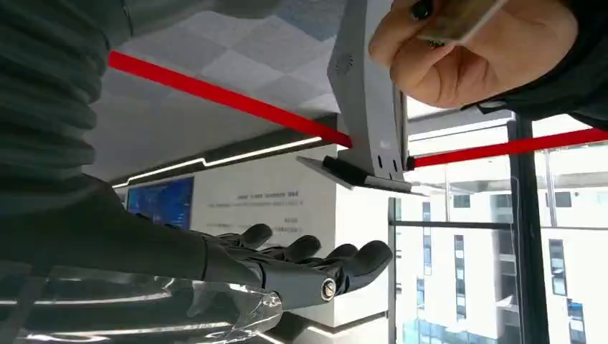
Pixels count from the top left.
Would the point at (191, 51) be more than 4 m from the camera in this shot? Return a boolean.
False
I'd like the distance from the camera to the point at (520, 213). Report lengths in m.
2.93 m
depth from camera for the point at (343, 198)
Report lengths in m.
3.54 m
